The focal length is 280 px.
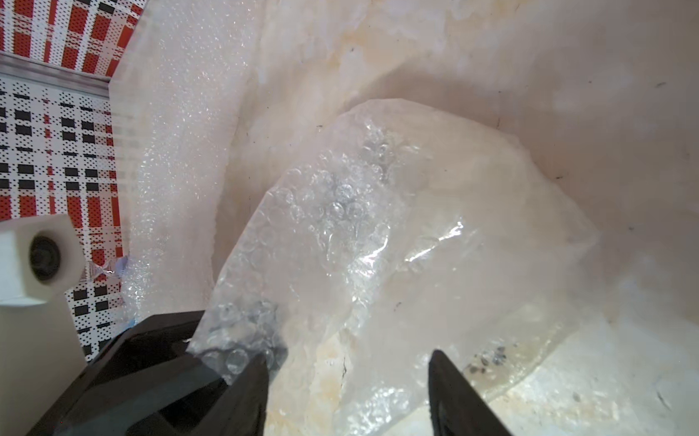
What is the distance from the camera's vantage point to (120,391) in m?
0.110

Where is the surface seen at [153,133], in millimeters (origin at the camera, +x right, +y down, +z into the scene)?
(-325, -131, 452)

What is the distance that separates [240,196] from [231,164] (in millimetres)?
38

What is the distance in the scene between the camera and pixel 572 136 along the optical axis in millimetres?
132

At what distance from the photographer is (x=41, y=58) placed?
582 mm

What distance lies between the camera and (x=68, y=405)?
11.1cm

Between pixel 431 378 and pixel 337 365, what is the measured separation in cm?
14.7

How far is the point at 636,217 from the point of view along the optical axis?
121mm

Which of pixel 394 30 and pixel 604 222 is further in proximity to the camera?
pixel 394 30

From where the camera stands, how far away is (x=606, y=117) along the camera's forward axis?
4.93 inches

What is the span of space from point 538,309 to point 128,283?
685 millimetres

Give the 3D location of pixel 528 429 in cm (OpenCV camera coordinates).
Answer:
(9.1, 10.1, 14.7)

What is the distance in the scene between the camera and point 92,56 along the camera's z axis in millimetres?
606

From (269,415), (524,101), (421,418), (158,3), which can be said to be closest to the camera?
(524,101)

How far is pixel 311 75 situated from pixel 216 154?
164 millimetres

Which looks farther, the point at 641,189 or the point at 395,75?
the point at 395,75

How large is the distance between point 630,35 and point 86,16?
0.804 meters

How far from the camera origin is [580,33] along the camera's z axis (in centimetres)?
13.0

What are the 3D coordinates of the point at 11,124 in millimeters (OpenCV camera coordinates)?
(-696, -180, 553)

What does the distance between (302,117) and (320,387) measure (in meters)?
0.214

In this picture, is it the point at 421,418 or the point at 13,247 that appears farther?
the point at 421,418

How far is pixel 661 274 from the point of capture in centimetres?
11.7

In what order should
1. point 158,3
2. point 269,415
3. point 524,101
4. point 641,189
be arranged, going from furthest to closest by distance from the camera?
point 158,3 → point 269,415 → point 524,101 → point 641,189
